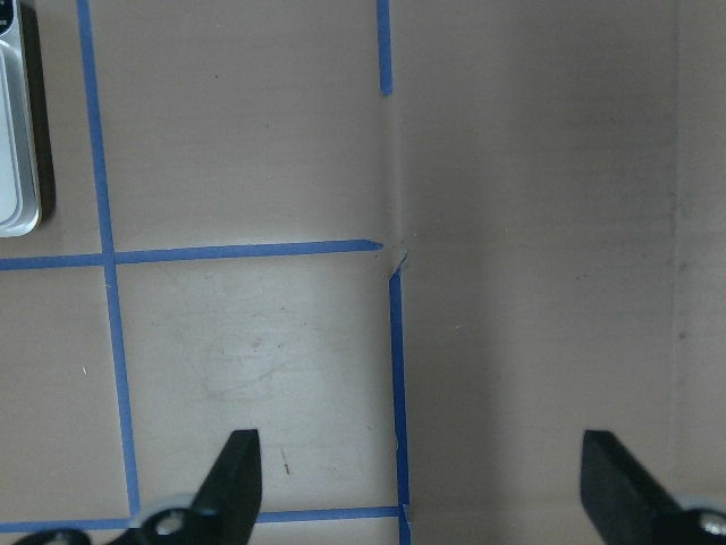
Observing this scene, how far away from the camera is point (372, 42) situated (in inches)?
16.79

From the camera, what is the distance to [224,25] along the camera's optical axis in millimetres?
423

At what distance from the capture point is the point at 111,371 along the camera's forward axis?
18.12 inches

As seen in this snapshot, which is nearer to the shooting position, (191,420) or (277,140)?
(277,140)

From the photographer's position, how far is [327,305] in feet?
1.49

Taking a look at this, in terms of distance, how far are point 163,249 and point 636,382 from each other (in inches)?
16.81

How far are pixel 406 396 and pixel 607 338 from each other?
18.2 cm

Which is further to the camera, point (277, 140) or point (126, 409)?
point (126, 409)

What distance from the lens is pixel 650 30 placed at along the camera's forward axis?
42.8 cm

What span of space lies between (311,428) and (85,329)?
21.2 centimetres

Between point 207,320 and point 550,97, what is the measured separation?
0.34m

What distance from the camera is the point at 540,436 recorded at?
47.5cm

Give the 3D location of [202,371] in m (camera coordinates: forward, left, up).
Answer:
(0.461, 0.148, -0.088)

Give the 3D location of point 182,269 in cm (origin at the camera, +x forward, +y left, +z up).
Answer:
(45.0, 16.1, 0.1)

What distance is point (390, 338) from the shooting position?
0.46 metres

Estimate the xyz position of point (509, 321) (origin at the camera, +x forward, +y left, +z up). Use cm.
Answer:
(46.0, -11.9, -4.4)

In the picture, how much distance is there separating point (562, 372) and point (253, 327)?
0.27 m

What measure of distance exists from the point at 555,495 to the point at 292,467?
240mm

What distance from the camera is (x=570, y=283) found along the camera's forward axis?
1.496ft

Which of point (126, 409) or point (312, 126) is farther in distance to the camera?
point (126, 409)

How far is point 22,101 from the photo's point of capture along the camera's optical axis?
1.357 feet
